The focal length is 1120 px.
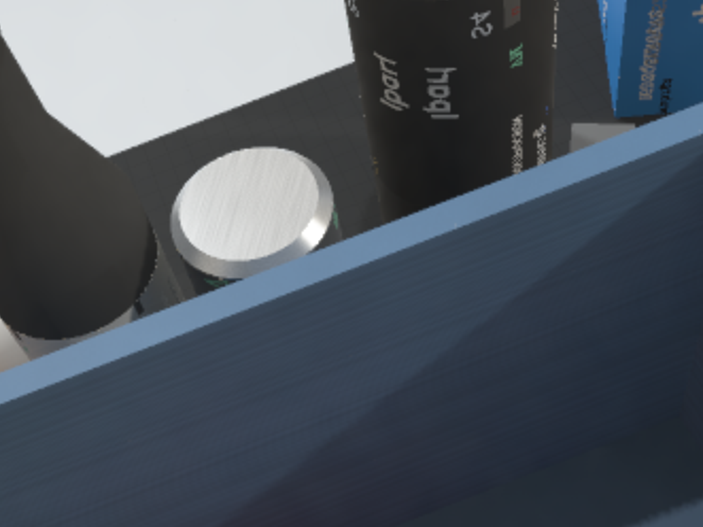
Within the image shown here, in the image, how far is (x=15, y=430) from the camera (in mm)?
292

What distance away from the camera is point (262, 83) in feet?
5.220

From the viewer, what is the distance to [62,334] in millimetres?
356

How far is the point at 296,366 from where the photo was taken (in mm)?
317

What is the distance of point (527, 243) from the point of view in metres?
0.312

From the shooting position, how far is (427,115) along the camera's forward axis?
0.420m

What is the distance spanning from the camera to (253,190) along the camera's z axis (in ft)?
1.179
